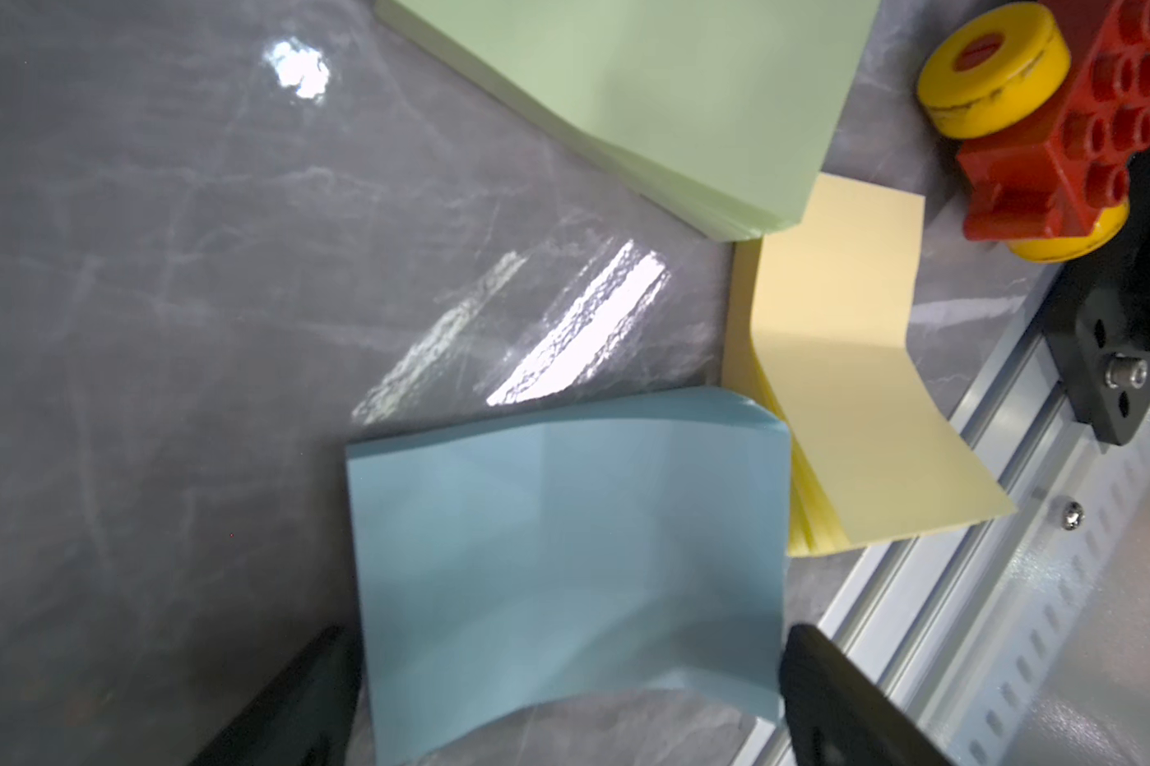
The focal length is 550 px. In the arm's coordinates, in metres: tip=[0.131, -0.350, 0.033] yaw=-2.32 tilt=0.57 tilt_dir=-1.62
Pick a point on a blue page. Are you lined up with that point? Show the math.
Blue page: pixel (571, 545)
Spot straight below the gripper: (558, 633)
Gap right in the image ≈ 0.002 m
Gap up in the image ≈ 0.015 m
Image right, in the arm's axes = (cos(yaw), sin(yaw)) = (cos(-2.32), sin(-2.32)) = (-0.681, -0.732)
Image up, in the arm's axes = (-sin(yaw), cos(yaw)) = (0.732, -0.681)
Move = gap right * image right + gap up * image up = 0.002 * (-0.681, -0.732) + 0.015 * (0.732, -0.681) = (0.010, -0.012) m
New position = tip + move = (0.131, -0.350) + (0.010, -0.012) = (0.141, -0.362) m
Length of the move = sqrt(0.010^2 + (-0.012)^2) = 0.016 m
Lined up (within 0.02 m)? 0.016 < 0.02, so yes
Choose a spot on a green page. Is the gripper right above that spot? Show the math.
Green page: pixel (653, 0)
Spot straight below the gripper: (558, 633)
Gap right in the image ≈ 0.018 m
Gap up in the image ≈ 0.104 m
Image right, in the arm's axes = (cos(yaw), sin(yaw)) = (cos(-2.32), sin(-2.32)) = (-0.681, -0.732)
Image up, in the arm's axes = (-sin(yaw), cos(yaw)) = (0.732, -0.681)
Move = gap right * image right + gap up * image up = 0.018 * (-0.681, -0.732) + 0.104 * (0.732, -0.681) = (0.064, -0.084) m
New position = tip + move = (0.131, -0.350) + (0.064, -0.084) = (0.195, -0.434) m
Length of the move = sqrt(0.064^2 + (-0.084)^2) = 0.106 m
Lined up (within 0.02 m)? 0.106 >= 0.02, so no
